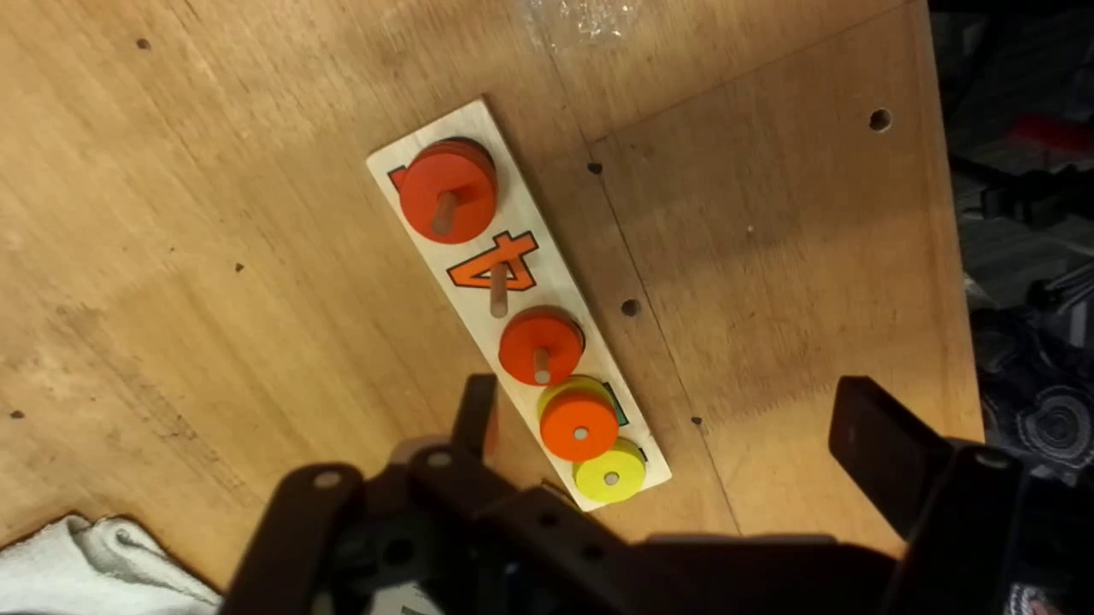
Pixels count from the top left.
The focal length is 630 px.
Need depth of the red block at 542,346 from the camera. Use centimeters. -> Looking through the camera, the red block at 542,346 is about 27.8 cm away.
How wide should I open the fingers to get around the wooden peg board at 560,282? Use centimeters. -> Edge to edge, the wooden peg board at 560,282 spans 5.6 cm.
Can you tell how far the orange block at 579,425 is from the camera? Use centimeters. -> The depth of the orange block at 579,425 is 28.8 cm.
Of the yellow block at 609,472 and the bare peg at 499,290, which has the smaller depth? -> In this photo, of the yellow block at 609,472 and the bare peg at 499,290, the one closer to the camera is the bare peg.
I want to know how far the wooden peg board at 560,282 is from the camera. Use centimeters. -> The wooden peg board at 560,282 is at a depth of 27.9 cm.
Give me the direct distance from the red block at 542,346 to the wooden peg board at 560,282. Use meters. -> The straight-line distance between the red block at 542,346 and the wooden peg board at 560,282 is 0.030 m.
